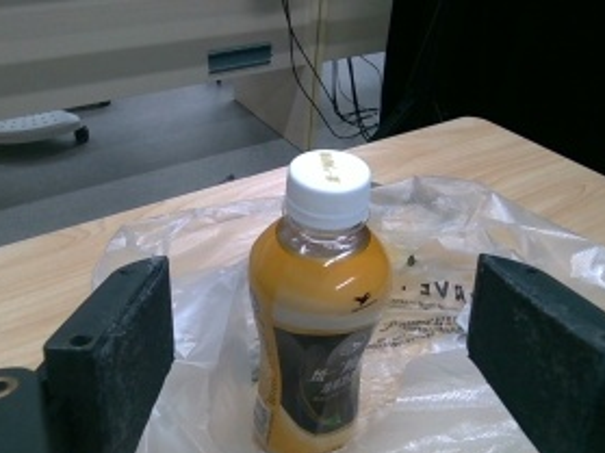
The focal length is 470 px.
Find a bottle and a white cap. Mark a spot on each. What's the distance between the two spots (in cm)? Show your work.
Bottle: at (319, 267), depth ≈ 17.1 cm
White cap: at (328, 178), depth ≈ 16.1 cm
Gap across the image ≈ 3.1 cm
Depth gap = 17.1 - 16.1 = 1.0 cm
Straight-line distance = √(gap across the image² + depth gap²) = √(3.1² + 1.0²) = 3.3 cm
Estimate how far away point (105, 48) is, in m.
1.252
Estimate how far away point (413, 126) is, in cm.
147.5
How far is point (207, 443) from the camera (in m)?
0.184
